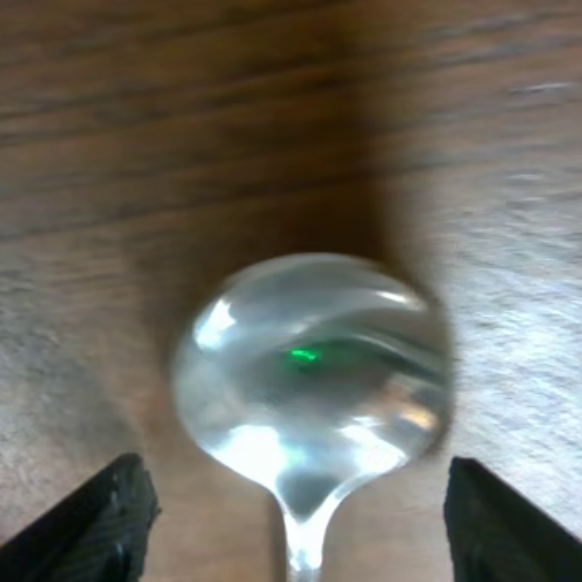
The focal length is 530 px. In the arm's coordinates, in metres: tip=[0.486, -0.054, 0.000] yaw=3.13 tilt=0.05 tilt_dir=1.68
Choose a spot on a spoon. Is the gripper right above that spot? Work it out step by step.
Spoon: at (311, 362)
Where the gripper would land: (293, 481)
Offset right in the image ~ 0.003 m
Offset up in the image ~ 0.027 m
Image right, in the arm's axes = (cos(yaw), sin(yaw)) = (cos(3.13), sin(3.13)) = (-1.000, 0.012)
Image up, in the arm's axes = (-sin(yaw), cos(yaw)) = (-0.012, -1.000)
Move = offset right * image right + offset up * image up = 0.003 * (-1.000, 0.012) + 0.027 * (-0.012, -1.000) = (-0.003, -0.027) m
New position = tip + move = (0.486, -0.054) + (-0.003, -0.027) = (0.483, -0.081) m
Length of the move = sqrt((-0.003)**2 + (-0.027)**2) = 0.027 m
Lined up (within 0.02 m)? 0.027 >= 0.02, so no
